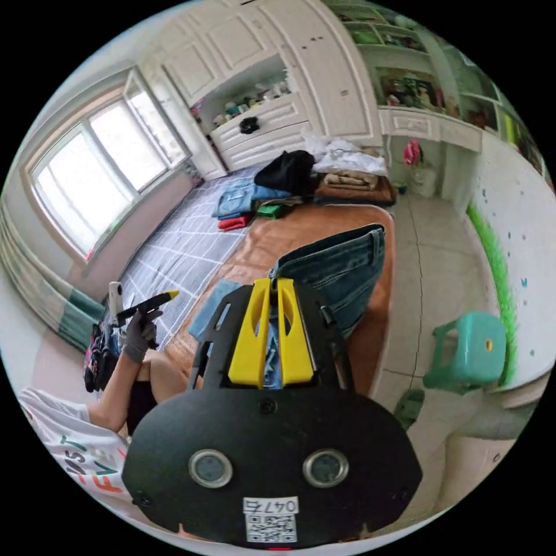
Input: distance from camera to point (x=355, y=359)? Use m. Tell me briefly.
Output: 0.322 metres.
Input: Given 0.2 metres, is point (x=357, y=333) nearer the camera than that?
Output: No.
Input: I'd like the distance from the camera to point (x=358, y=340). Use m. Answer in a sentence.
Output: Its depth is about 0.343 metres.
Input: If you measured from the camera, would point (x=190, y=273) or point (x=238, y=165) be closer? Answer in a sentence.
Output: Point (x=190, y=273) is the nearer one.
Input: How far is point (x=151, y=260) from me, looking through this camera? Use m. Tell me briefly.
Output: About 1.028 metres.
